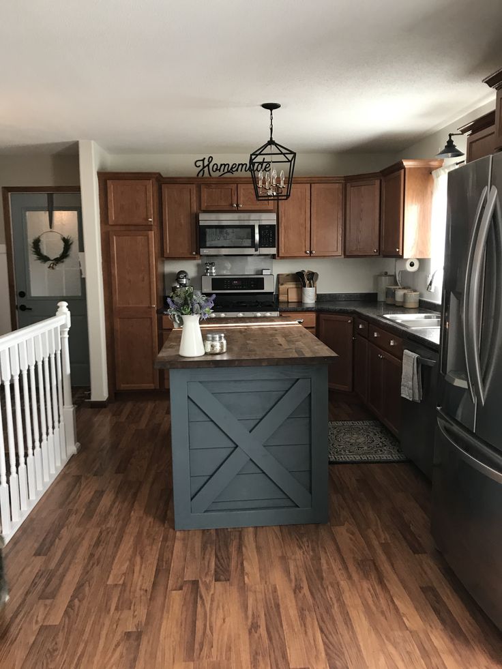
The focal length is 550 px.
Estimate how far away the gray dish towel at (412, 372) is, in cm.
345.1
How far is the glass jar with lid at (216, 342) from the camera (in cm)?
291.0
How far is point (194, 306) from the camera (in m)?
2.859
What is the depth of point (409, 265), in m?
5.039
